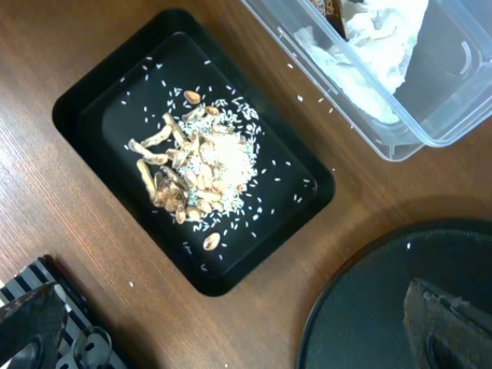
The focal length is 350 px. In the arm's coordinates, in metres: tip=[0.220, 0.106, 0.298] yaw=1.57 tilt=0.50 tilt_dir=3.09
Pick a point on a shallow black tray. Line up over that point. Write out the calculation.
Shallow black tray: at (99, 114)
Where the gripper would land: (229, 217)
Error right in the image ≈ -0.152 m
Error up in the image ≈ 0.118 m
Image right, in the arm's axes = (cos(yaw), sin(yaw)) = (cos(1.57), sin(1.57)) = (0.001, 1.000)
Image up, in the arm's axes = (-sin(yaw), cos(yaw)) = (-1.000, 0.001)
Move = error right × image right + error up × image up = -0.152 × (0.001, 1.000) + 0.118 × (-1.000, 0.001) = (-0.118, -0.152) m
Goal = tip + move = (0.220, 0.106) + (-0.118, -0.152) = (0.102, -0.046) m
Length of the move = √((-0.118)² + (-0.152)²) = 0.192 m
Lined up to begin with (within 0.02 m)? 0.192 ≥ 0.02, so no
